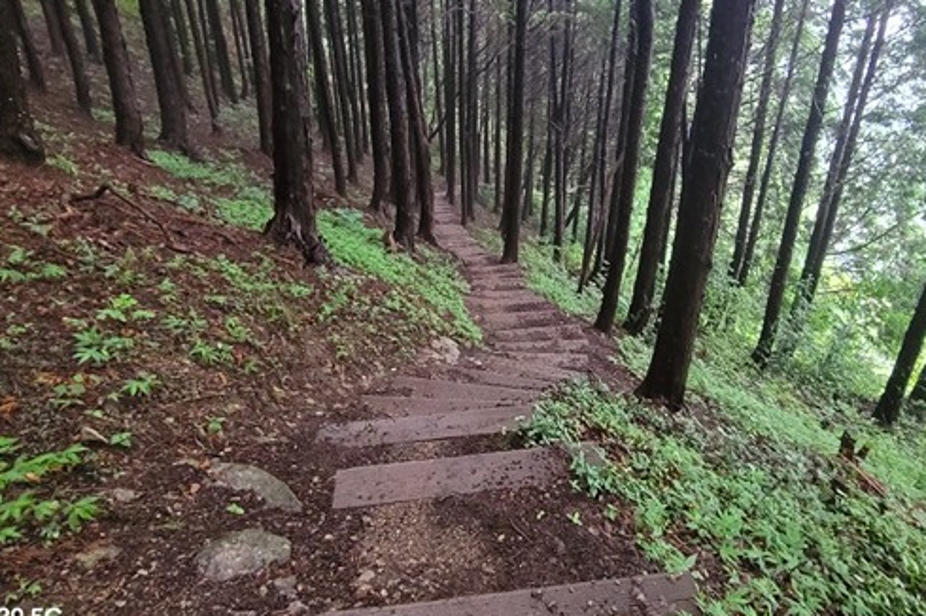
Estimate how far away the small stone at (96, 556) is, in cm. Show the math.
Edges: (72, 564), (119, 547)
True size ~ 23.6 cm
Size in pixels = sqrt((119 - 72)**2 + (564 - 547)**2) = 50 px
Focal length ~ 570 px
Distance from the camera = focal length * true size / size in pixels = 570 * 23.6 / 50 = 269.0 cm
